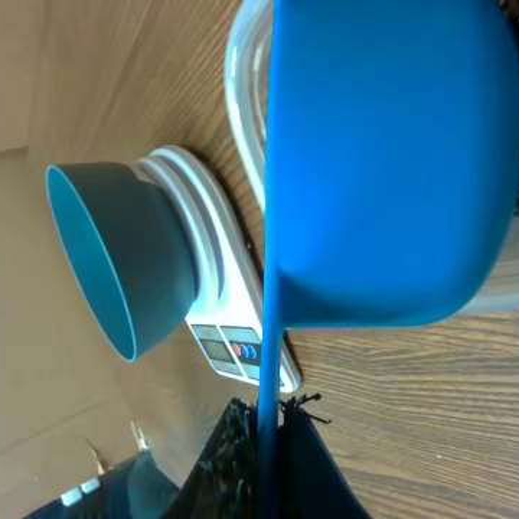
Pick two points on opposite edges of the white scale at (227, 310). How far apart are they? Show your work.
Actual size ≈ 21.2 cm
Opposite edges: (171, 147), (251, 382)
Size in pixels = √((251 − 171)² + (382 − 147)²) = 248 px
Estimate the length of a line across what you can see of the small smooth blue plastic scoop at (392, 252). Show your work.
Actual size ≈ 4.3 cm
Opposite edges: (266, 249), (497, 256)
Size in pixels = √((497 − 266)² + (256 − 249)²) = 231 px
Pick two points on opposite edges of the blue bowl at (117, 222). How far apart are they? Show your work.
Actual size ≈ 13.6 cm
Opposite edges: (88, 164), (167, 334)
Size in pixels = √((167 − 88)² + (334 − 164)²) = 187 px
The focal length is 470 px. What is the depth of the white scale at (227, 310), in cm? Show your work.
Depth = focal length × actual size ÷ size in pixels = 470 × 21.2 ÷ 248 = 40.2 cm
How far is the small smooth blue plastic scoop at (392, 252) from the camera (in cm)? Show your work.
Depth = focal length × actual size ÷ size in pixels = 470 × 4.3 ÷ 231 = 8.7 cm
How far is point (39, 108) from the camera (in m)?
0.77
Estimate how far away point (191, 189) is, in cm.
34.4
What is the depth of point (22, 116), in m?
0.82
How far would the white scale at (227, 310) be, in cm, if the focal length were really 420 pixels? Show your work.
Depth = focal length × actual size ÷ size in pixels = 420 × 21.2 ÷ 248 = 35.9 cm
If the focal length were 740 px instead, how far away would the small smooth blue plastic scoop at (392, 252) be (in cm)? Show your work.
Depth = focal length × actual size ÷ size in pixels = 740 × 4.3 ÷ 231 = 13.8 cm
